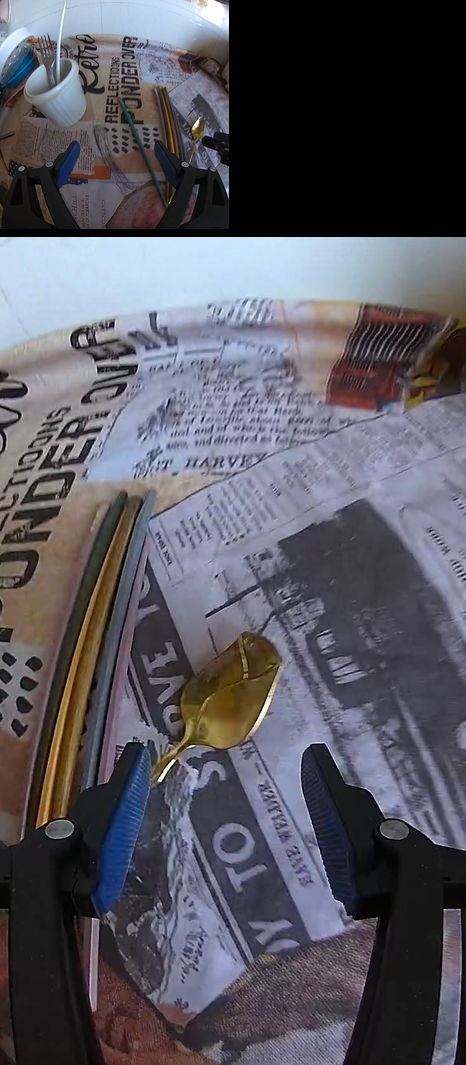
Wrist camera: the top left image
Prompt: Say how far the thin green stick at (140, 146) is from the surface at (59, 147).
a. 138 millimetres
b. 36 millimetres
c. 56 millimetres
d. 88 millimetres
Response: a. 138 millimetres

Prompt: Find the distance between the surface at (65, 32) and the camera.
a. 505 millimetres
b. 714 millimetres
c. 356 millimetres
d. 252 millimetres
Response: d. 252 millimetres

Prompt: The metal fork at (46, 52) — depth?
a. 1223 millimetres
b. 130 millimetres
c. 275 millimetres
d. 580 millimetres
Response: b. 130 millimetres

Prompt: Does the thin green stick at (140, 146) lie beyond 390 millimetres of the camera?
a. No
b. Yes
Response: a. No

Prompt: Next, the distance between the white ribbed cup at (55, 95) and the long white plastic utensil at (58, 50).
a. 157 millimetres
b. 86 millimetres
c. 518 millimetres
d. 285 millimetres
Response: b. 86 millimetres

